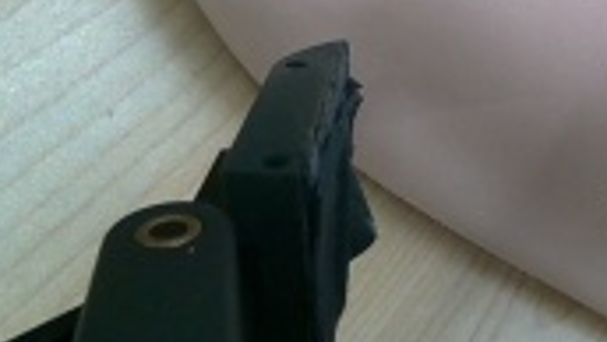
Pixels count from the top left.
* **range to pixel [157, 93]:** 16.1cm
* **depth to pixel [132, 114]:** 15.9cm
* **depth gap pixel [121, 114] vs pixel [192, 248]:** 8.6cm
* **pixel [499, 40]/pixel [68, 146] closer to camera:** pixel [499, 40]
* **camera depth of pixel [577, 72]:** 12.6cm
